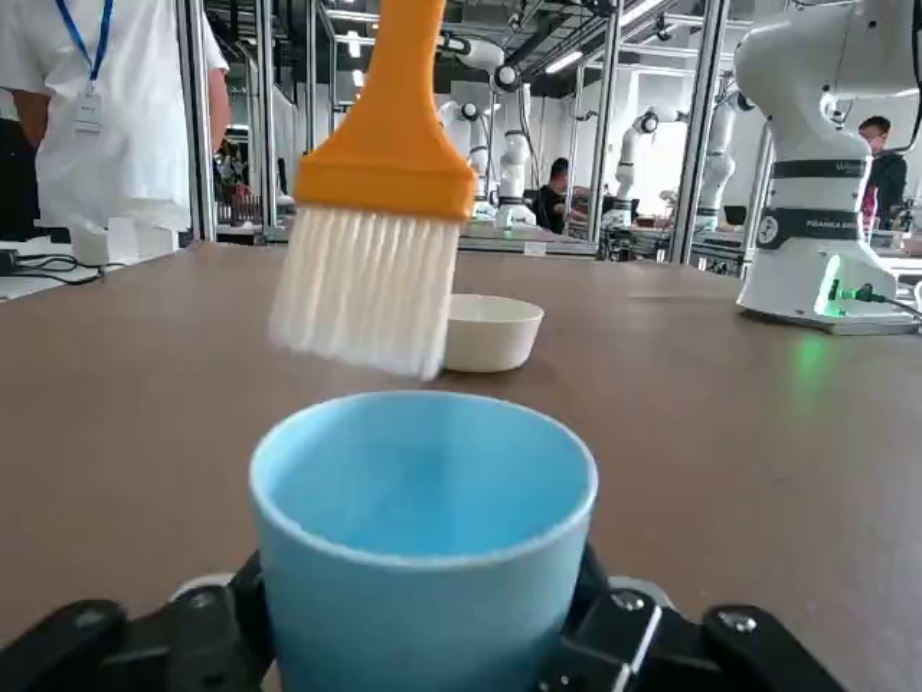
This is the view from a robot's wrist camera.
Operator: Quick one: depth of the brush near (378,216)?
Robot: 0.155 meters
Operator: Is the brush near (378,216) leftwards compared to the claw? Answer yes or no.
Robot: yes
